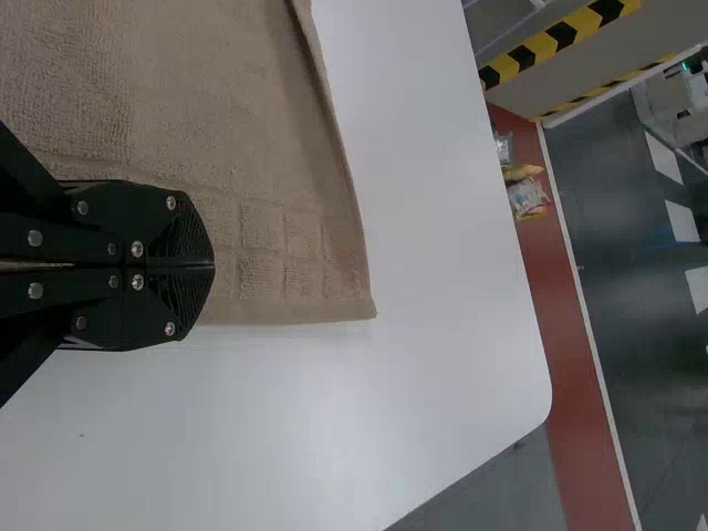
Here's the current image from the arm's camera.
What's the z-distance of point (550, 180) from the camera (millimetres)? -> 2842
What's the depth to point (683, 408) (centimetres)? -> 388.1
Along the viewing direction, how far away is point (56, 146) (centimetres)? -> 18.1
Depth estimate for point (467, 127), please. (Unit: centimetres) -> 45.4
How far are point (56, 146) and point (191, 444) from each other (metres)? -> 0.145
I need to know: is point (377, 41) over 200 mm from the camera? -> Yes
